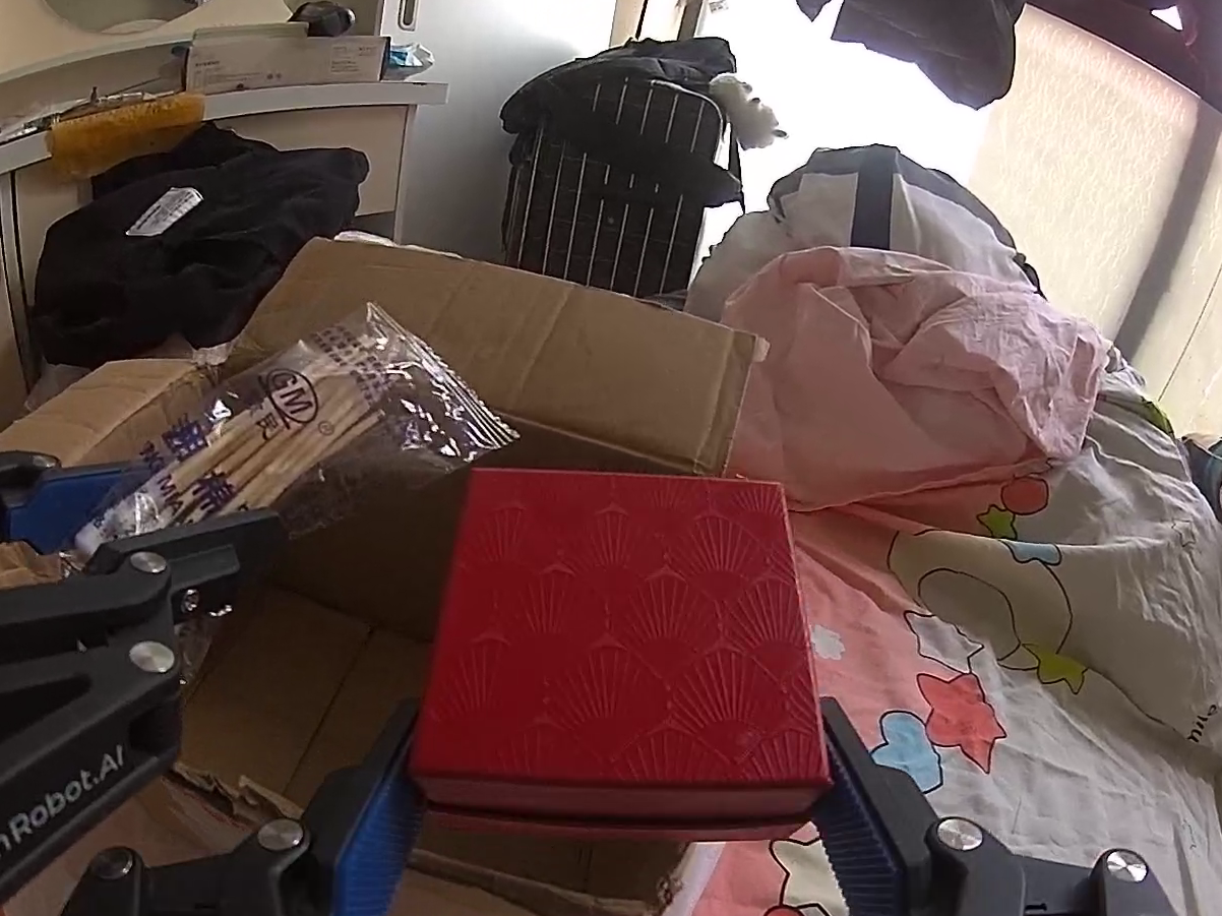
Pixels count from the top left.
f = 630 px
What does the red box seen at [618, 670] measure across?
=> Approximately 0.064 meters
The cartoon-print sheet seen at [1031, 725] or the pink cloth seen at [907, 376], which one's closer?
=> The cartoon-print sheet
Estimate the true distance between the cartoon-print sheet seen at [1031, 725] and the pink cloth seen at [907, 376].
=> Approximately 0.292 meters
From this vantage point, how far off is the red box seen at [618, 670]?
=> Approximately 0.100 meters
